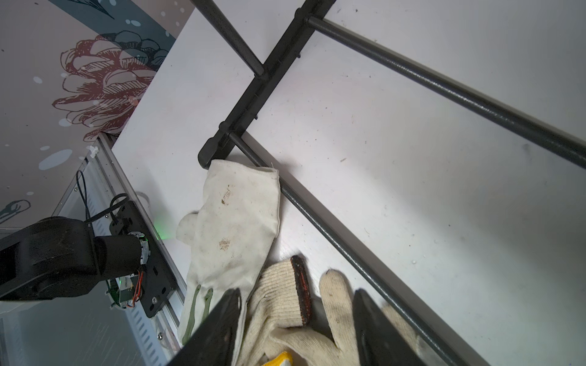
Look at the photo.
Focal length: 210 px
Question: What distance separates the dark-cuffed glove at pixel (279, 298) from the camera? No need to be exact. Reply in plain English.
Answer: That's 24 cm.

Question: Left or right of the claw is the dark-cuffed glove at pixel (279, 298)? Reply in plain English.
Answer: Pretty sure it's left.

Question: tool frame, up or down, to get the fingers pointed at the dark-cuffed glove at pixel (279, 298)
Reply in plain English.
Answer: The gripper should go down.

